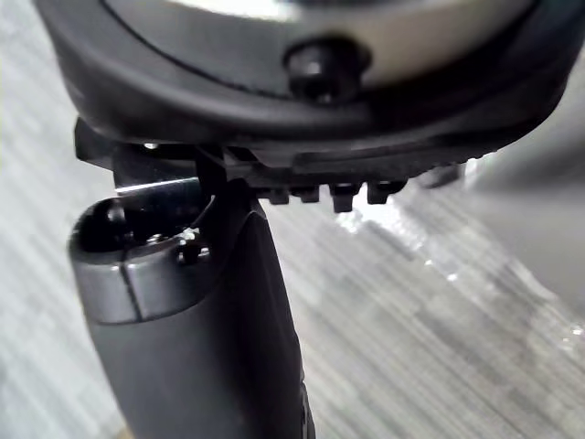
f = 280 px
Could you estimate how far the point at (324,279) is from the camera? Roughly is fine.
68cm.
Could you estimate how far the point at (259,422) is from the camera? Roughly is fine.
8cm.
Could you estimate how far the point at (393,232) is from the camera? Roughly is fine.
65cm.
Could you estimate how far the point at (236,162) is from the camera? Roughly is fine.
7cm.
